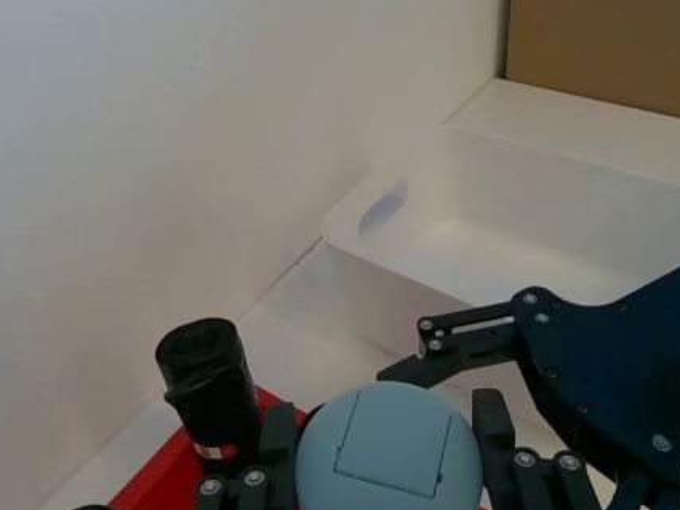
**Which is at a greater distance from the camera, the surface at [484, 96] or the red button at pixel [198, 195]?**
There isn't a red button in this view.

